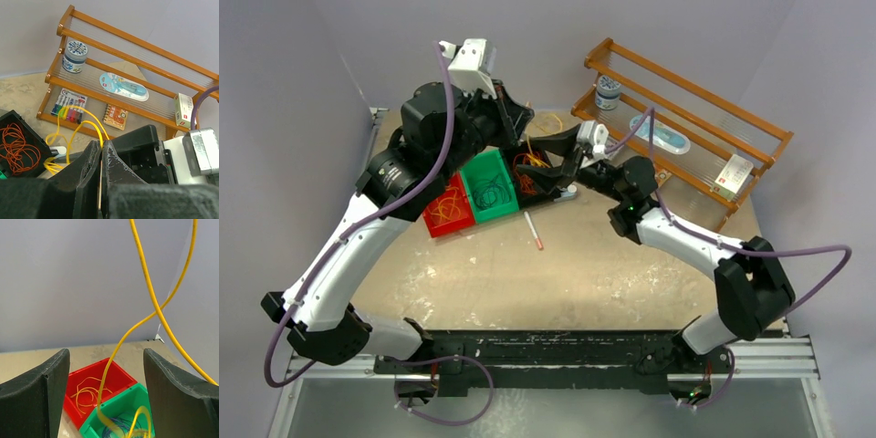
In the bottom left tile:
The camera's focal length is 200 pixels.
<question>Need to know: does aligning with the red bin near [116, 374] require a leftward move of the jaws? (yes/no)</question>
<answer>No.</answer>
<question>Distance from the jaw tips to the red bin near [116, 374] along the approach axis? Roughly is fine.</question>
<answer>About 0.17 m.</answer>
